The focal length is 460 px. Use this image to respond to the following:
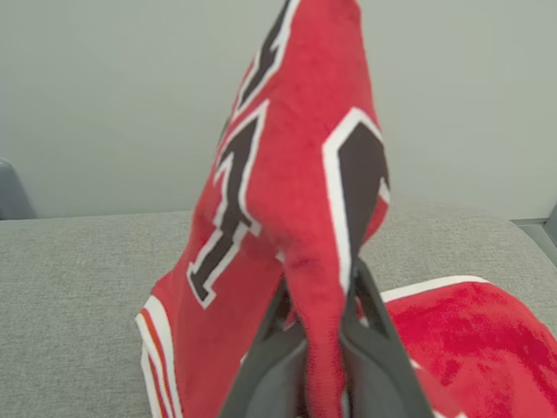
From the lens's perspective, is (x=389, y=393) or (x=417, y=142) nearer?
(x=389, y=393)

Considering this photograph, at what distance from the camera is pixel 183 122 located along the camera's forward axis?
0.653 m

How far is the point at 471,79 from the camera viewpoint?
0.657m

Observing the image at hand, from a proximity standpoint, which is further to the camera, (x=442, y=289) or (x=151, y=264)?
(x=151, y=264)

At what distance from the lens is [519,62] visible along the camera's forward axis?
64.8 centimetres

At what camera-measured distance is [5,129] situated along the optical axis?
2.077ft

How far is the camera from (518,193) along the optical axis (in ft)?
2.700

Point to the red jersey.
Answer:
(299,115)

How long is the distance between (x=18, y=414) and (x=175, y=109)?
0.460 meters

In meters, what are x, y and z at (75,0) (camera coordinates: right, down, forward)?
(-0.229, -0.235, 0.538)

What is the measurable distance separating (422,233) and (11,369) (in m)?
0.327

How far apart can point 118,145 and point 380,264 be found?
45.4 centimetres

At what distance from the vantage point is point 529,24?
610 millimetres

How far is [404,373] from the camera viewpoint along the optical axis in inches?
2.66

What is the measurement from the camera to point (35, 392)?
0.264 meters

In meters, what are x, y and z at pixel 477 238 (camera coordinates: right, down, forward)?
(0.183, 0.028, 0.409)

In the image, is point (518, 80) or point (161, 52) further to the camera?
point (518, 80)

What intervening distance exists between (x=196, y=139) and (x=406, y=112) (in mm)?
312
